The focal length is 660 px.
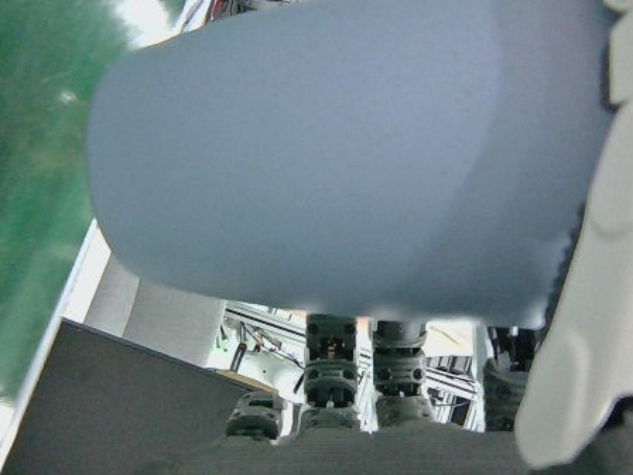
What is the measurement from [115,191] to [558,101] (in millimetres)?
92

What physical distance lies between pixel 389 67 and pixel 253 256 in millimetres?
49

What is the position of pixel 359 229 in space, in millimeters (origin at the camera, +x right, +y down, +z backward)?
(7, -1, -110)

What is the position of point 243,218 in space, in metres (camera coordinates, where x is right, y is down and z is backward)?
(-0.014, -0.004, -0.125)

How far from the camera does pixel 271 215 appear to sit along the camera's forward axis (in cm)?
12.0

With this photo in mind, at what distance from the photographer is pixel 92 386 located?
23.28 inches

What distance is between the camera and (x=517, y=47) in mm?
98

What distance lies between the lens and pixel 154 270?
0.499 ft

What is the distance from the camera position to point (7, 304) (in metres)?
0.208

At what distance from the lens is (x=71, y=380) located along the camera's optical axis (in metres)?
0.593

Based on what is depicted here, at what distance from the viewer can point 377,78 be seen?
10.4 cm

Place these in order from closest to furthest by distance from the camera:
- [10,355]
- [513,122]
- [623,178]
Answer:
[623,178]
[513,122]
[10,355]

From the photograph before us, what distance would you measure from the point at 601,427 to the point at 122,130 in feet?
0.329

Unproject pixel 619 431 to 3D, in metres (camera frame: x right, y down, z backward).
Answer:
(0.035, 0.022, -0.073)

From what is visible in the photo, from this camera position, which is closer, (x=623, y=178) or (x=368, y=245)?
(x=623, y=178)

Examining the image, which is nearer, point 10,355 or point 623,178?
point 623,178

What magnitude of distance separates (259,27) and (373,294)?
2.14 inches

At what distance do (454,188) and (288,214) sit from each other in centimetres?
3.1

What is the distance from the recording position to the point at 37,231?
21.1cm

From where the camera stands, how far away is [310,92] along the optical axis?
0.107 meters

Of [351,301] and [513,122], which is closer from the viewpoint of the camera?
[513,122]

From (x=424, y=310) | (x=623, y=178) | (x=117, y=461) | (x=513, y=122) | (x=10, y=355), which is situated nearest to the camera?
(x=623, y=178)
